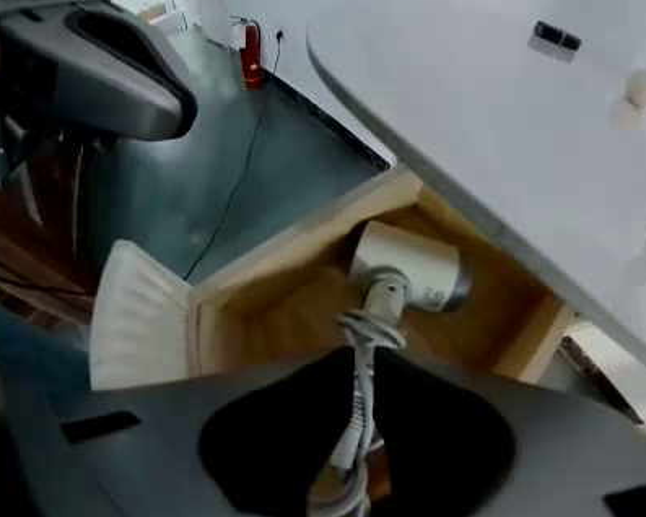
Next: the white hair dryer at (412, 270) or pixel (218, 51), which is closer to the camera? The white hair dryer at (412, 270)
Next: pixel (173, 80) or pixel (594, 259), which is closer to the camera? Pixel (594, 259)
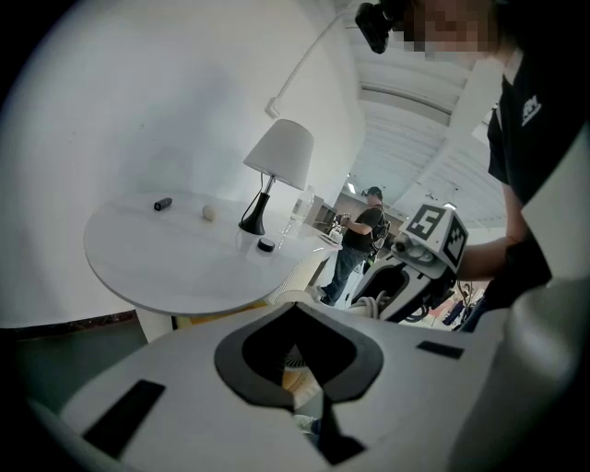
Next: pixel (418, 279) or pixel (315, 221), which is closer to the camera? Pixel (418, 279)
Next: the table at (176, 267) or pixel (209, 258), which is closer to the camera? The table at (176, 267)
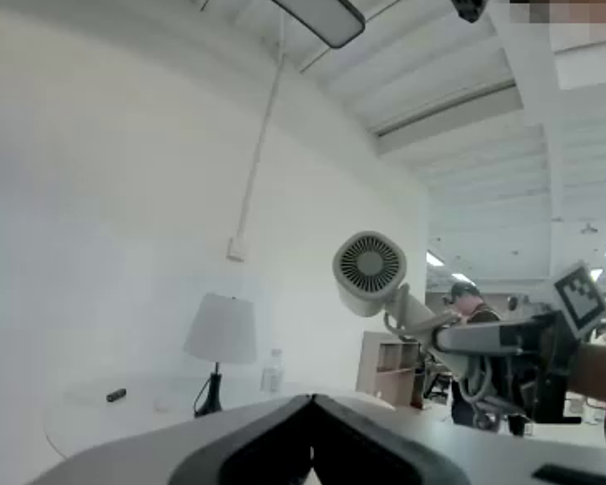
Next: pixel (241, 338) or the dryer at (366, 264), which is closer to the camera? The dryer at (366, 264)
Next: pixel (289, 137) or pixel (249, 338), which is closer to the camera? Pixel (249, 338)
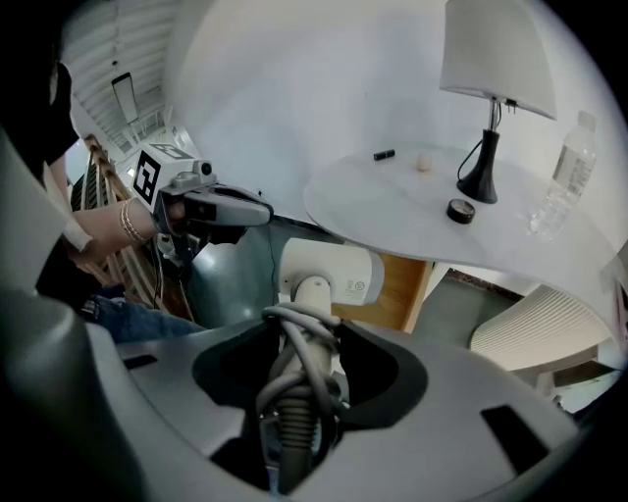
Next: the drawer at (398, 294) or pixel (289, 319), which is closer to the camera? Pixel (289, 319)
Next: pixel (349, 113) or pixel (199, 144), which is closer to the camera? Pixel (349, 113)
